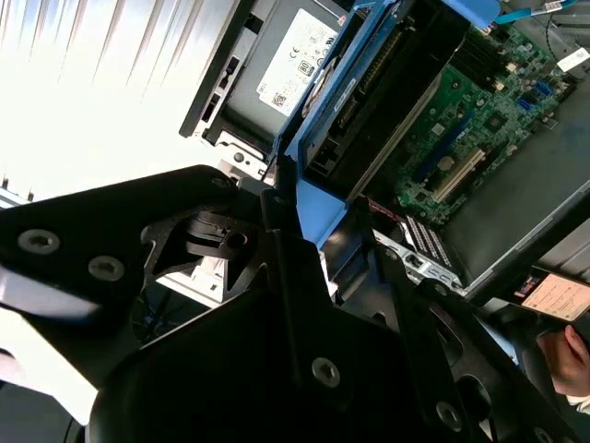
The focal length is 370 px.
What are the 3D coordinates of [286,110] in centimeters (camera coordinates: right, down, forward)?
(-0.6, -9.6, 31.9)

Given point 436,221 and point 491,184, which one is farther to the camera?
point 436,221

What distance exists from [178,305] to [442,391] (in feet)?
5.109

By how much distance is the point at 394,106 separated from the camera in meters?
0.132

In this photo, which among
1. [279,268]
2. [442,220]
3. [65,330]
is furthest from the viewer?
[442,220]

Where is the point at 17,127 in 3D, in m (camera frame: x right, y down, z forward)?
(-0.388, -0.129, 0.508)

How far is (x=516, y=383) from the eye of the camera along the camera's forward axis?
95 mm

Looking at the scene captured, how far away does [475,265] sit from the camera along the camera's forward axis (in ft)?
1.321

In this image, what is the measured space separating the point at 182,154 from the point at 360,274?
444 millimetres

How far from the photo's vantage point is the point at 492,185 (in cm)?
47.1

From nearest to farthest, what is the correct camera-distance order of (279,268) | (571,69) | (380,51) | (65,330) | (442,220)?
(65,330)
(279,268)
(380,51)
(571,69)
(442,220)

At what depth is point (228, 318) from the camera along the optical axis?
7.3 cm

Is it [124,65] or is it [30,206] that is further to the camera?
[124,65]

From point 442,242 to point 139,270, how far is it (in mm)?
488

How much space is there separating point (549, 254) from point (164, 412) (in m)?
0.656

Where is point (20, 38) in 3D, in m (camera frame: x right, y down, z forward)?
(-0.339, -0.225, 0.449)

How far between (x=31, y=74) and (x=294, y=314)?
56.2cm

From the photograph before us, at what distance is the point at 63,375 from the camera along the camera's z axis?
6.2 cm

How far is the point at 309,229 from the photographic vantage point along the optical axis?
14.7 cm

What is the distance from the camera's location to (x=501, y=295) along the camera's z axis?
58.7cm

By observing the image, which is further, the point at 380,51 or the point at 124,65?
the point at 124,65

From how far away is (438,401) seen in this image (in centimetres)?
7.2
